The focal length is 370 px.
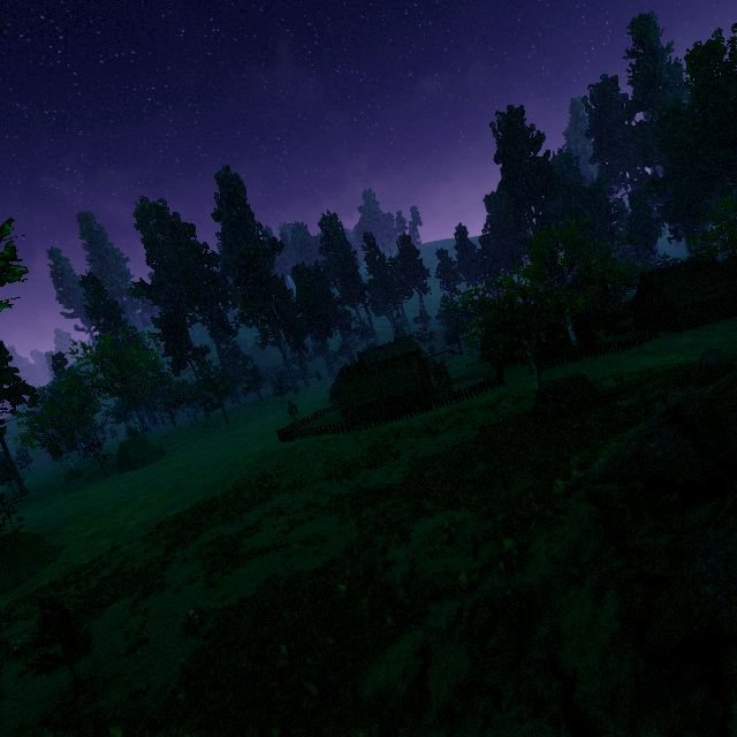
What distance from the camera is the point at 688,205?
78.8 metres

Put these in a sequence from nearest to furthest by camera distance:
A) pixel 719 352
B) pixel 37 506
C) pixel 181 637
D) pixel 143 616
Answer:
1. pixel 719 352
2. pixel 181 637
3. pixel 143 616
4. pixel 37 506

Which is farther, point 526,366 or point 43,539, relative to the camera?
point 526,366

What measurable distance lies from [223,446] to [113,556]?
116 ft

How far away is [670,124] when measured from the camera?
78.9m

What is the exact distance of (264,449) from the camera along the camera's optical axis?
43625 millimetres

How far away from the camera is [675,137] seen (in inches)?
3115

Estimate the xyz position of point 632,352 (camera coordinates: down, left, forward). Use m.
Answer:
(-1.81, -30.79, 42.94)

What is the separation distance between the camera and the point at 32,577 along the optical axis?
2944cm

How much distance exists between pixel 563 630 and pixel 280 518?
71.7ft

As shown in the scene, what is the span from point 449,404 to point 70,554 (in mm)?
38680

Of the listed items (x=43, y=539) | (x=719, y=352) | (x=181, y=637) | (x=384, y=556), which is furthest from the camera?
(x=43, y=539)

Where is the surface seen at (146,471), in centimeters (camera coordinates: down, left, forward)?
(1601, 3444, 5725)

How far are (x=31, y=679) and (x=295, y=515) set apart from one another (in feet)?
43.7

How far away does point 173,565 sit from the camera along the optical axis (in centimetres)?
2295

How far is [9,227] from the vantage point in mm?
7062

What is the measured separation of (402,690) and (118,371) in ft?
234

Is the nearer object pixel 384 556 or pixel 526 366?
pixel 384 556

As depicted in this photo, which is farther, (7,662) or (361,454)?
(361,454)

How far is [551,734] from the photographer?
490 centimetres

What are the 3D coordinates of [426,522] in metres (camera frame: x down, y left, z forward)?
(6.22, -2.35, 14.91)

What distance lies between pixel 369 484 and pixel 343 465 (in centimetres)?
648

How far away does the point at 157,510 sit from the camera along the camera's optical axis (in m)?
37.2
